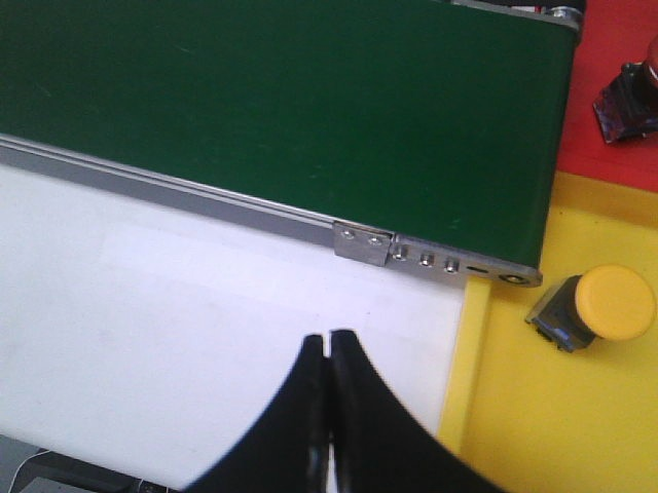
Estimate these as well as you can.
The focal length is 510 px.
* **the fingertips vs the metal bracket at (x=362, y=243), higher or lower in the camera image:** lower
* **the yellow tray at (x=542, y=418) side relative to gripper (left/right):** right
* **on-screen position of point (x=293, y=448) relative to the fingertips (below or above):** below
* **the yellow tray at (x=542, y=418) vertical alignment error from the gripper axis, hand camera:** down by 139 mm
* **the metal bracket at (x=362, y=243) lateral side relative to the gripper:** right
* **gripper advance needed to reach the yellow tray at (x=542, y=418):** 151 mm
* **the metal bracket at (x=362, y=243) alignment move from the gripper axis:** right by 17 mm and down by 37 mm
